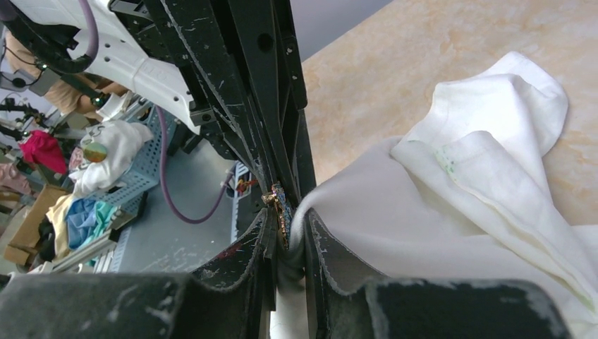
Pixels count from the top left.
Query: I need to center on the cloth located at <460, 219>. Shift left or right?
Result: right
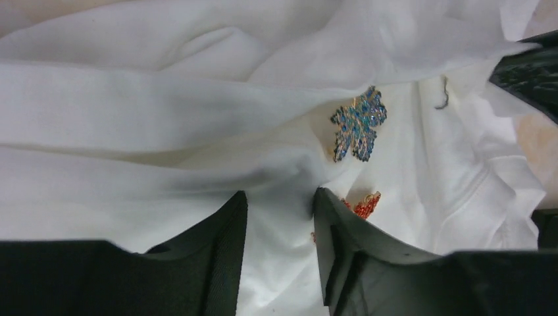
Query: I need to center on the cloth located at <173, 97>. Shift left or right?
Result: left
